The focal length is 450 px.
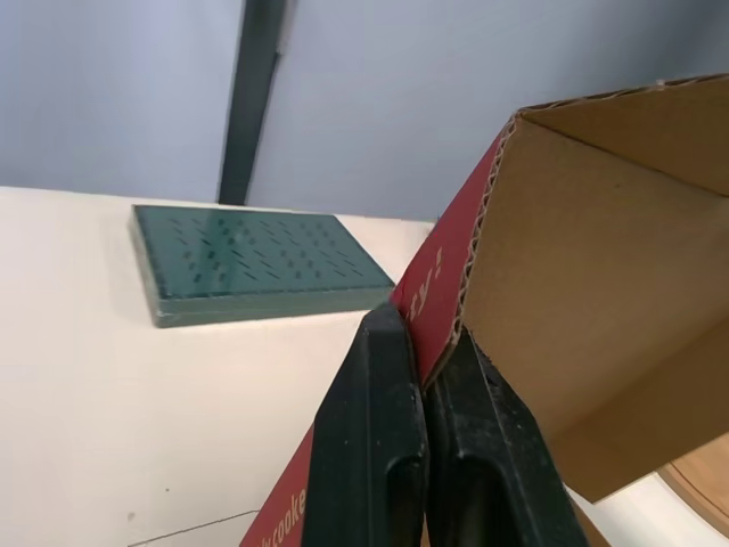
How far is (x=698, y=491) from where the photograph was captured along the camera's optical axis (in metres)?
0.389

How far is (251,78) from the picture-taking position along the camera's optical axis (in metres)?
0.693

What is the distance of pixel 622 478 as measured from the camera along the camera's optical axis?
27.7cm

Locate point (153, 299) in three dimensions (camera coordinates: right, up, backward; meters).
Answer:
(-0.174, -0.017, -0.359)

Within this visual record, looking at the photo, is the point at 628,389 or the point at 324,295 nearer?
the point at 628,389

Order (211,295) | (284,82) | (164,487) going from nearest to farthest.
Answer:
(164,487), (211,295), (284,82)

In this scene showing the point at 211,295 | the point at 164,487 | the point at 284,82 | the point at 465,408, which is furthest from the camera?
the point at 284,82

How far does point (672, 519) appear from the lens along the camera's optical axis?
0.367 m

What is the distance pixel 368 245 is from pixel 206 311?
282mm

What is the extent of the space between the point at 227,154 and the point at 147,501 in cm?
62.1

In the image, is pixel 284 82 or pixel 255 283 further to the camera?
pixel 284 82

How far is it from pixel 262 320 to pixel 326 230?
0.561ft

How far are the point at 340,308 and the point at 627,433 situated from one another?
10.54 inches

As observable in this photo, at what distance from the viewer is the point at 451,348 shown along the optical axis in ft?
0.224

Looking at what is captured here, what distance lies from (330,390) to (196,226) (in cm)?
42.9

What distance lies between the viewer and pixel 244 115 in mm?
730

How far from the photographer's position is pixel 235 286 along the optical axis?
39.2 centimetres

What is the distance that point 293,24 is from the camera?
0.696 metres

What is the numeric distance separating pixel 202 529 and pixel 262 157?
68.4 centimetres

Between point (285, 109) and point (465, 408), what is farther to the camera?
point (285, 109)

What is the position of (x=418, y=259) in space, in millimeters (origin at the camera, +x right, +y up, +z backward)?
(10, 4, -92)

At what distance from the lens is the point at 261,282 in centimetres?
41.0

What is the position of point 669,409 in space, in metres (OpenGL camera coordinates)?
(0.174, -0.076, -0.261)
